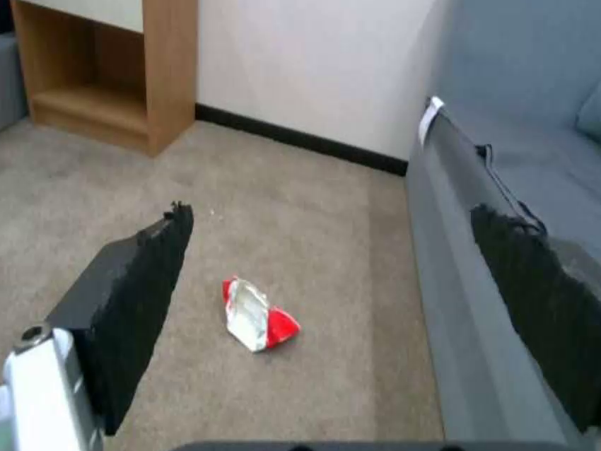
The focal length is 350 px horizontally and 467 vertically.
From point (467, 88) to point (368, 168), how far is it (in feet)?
1.335

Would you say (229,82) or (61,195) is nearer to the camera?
(61,195)

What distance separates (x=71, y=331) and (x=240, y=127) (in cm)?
129.9

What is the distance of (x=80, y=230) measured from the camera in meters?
0.772

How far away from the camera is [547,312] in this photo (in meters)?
0.090

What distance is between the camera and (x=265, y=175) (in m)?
1.111

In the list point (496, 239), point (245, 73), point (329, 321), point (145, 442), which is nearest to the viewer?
point (496, 239)

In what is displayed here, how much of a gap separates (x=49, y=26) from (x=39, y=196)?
1.610ft

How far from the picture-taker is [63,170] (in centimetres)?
92.9

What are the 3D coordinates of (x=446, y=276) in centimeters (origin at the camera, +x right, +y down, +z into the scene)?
(26.7, 6.9, 62.3)

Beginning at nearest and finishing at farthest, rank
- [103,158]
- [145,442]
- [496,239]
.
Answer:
[496,239] → [145,442] → [103,158]

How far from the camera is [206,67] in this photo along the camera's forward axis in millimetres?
1260

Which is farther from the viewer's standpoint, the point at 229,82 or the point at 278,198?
the point at 229,82

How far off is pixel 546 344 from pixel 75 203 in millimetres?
967

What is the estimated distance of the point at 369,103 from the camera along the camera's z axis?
1224 millimetres

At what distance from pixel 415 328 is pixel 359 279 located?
15.3 cm

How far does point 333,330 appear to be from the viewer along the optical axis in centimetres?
69.7

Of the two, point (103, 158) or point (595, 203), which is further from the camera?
point (103, 158)

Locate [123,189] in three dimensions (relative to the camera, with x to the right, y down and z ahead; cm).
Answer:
(-47.0, -7.3, 91.7)

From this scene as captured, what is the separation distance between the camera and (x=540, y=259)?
0.093 meters

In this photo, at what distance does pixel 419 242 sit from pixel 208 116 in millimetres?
883

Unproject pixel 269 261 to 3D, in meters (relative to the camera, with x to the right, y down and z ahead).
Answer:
(-0.074, 0.064, 0.815)

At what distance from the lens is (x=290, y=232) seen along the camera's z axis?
36.02 inches
